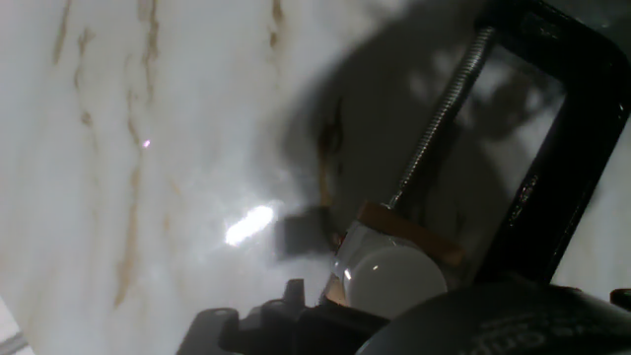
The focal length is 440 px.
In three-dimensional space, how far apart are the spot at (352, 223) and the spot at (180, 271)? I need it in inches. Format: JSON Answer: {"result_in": 5.0}
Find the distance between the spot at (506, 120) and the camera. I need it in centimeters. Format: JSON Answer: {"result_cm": 33.1}
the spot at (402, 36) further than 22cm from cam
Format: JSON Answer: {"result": true}
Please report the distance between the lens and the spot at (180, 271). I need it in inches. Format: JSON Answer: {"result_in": 12.4}
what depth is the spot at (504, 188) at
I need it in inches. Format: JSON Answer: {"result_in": 13.0}
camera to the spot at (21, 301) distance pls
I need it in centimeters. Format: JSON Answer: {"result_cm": 30.8}
